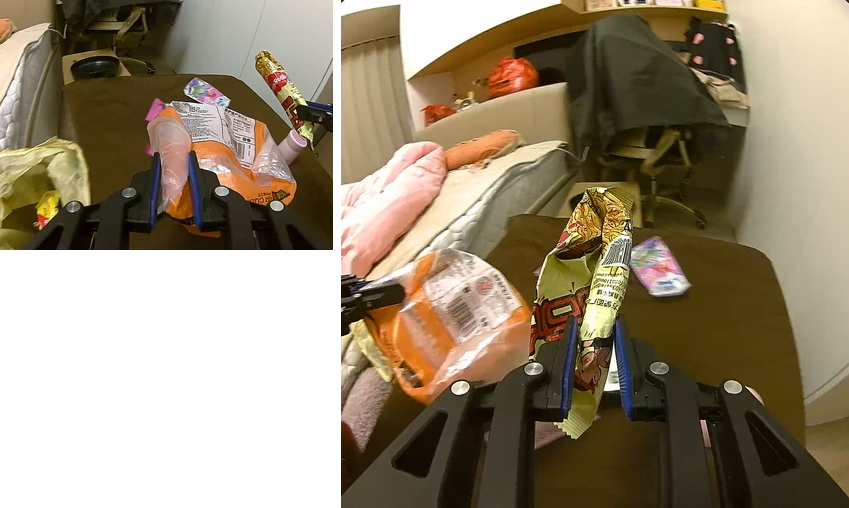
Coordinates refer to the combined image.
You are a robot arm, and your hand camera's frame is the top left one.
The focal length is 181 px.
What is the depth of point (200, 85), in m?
0.452
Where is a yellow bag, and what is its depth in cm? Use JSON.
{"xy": [27, 176], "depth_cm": 22.5}
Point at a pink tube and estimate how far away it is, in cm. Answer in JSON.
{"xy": [292, 144], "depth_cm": 30.9}
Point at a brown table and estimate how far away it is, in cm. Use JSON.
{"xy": [104, 115], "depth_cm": 32.6}
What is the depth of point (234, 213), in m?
0.061
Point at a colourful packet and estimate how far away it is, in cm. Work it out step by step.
Position in the image: (205, 94)
Edge pixels: (187, 84), (228, 106)
Size in pixels = sqrt((228 - 187)^2 + (106 - 84)^2) = 47 px
Real size: about 11.8 cm
Distance from the camera = focal length * real size / size in pixels = 181 * 11.8 / 47 = 45.4 cm
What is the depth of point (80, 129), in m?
0.290
